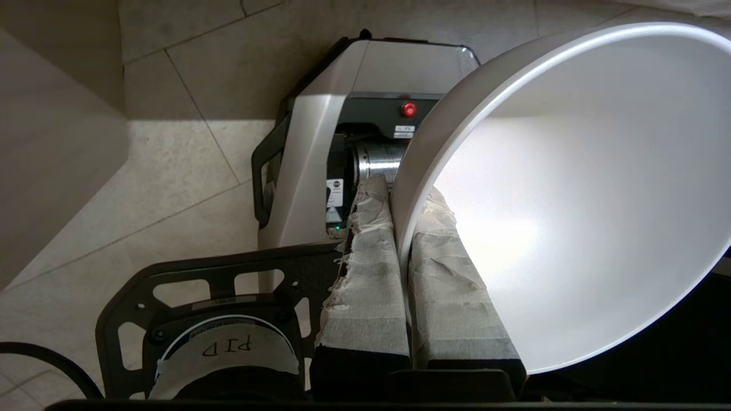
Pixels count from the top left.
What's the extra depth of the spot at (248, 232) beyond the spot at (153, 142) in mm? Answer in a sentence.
The camera's distance to the spot at (248, 232) is greater than its distance to the spot at (153, 142) by 133 millimeters.
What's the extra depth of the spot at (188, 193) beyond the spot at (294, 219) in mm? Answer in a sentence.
The camera's distance to the spot at (188, 193) is greater than its distance to the spot at (294, 219) by 173 millimeters.
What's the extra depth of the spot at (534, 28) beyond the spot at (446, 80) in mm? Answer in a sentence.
The camera's distance to the spot at (534, 28) is greater than its distance to the spot at (446, 80) by 289 millimeters.
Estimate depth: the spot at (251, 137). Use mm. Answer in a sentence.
From where the picture was taken, the spot at (251, 137) is about 884 millimeters away.
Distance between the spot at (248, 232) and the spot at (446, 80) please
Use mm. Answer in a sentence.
Measured in 3D, the distance from the spot at (248, 232) to the spot at (446, 80) is 605 millimeters.
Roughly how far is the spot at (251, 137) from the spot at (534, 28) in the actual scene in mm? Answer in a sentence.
The straight-line distance between the spot at (251, 137) and the spot at (534, 28) is 818 millimeters.
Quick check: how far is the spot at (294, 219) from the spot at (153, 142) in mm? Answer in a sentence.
The 3D distance between the spot at (294, 219) and the spot at (153, 142) comes to 396 millimeters.
